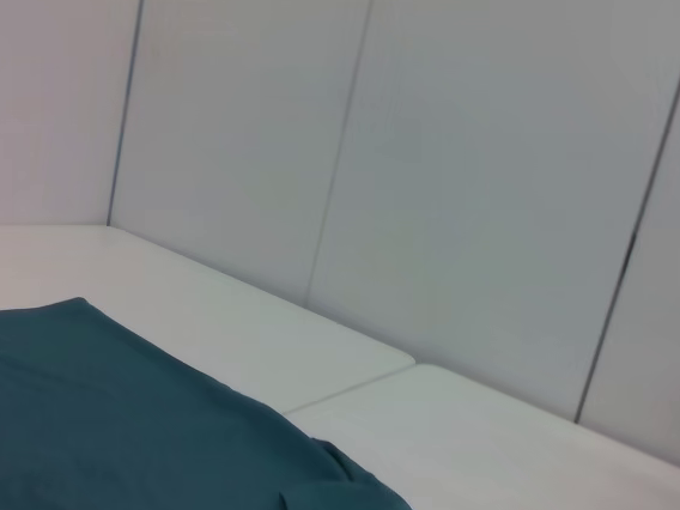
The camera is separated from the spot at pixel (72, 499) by 45.5 cm.
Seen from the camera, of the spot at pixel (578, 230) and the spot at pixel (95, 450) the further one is the spot at pixel (578, 230).
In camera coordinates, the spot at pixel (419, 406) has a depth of 76.4 cm.
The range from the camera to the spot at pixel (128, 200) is 118.8 cm.
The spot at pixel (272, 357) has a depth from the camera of 79.7 cm.
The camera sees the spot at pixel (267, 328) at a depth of 89.0 cm.
